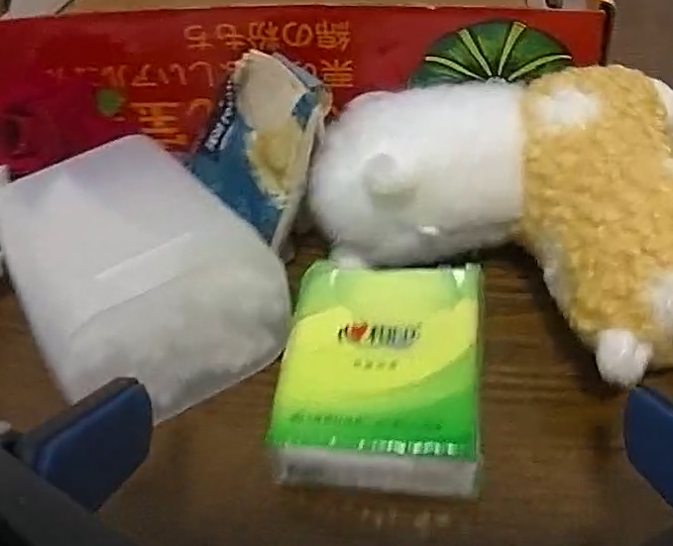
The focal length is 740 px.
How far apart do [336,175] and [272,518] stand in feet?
0.322

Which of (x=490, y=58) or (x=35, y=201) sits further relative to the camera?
(x=490, y=58)

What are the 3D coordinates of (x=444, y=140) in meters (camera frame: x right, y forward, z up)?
(0.031, 0.209, 0.038)

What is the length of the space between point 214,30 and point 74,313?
0.399 feet

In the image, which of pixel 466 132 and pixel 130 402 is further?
pixel 466 132

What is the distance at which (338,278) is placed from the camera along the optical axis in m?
0.206

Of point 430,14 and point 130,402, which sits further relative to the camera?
point 430,14

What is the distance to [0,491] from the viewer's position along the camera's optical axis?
0.075 meters

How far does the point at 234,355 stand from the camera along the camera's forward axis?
0.650 feet

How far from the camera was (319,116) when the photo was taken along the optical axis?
0.691 feet

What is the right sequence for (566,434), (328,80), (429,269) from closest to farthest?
(566,434) < (429,269) < (328,80)

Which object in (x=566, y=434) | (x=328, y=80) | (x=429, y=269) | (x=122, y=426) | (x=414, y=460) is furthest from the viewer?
(x=328, y=80)

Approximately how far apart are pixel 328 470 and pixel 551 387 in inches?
2.68

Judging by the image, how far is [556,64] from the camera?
0.245 metres

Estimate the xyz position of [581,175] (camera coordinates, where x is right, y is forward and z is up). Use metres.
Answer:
(0.066, 0.191, 0.026)

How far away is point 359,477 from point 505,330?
7.1 centimetres

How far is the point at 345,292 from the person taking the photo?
20.1cm

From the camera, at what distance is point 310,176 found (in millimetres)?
219

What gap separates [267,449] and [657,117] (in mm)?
146

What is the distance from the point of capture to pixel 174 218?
0.198 metres

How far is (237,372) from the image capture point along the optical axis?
0.666ft

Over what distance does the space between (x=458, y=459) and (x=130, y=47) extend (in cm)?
18.8

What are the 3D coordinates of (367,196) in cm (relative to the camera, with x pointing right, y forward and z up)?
(0.9, 21.0, 2.2)
